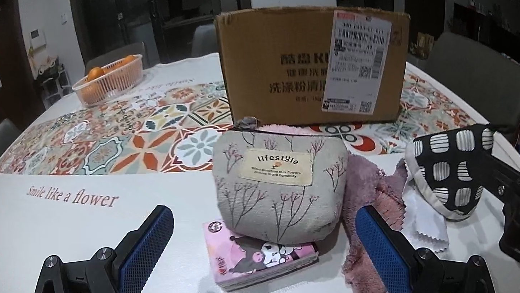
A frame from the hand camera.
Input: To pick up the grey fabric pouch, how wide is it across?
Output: approx. 8.0 cm
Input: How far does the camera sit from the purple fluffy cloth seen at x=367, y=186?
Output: approx. 15.6 cm
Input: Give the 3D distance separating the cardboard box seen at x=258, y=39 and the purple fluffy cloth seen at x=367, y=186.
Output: approx. 17.9 cm
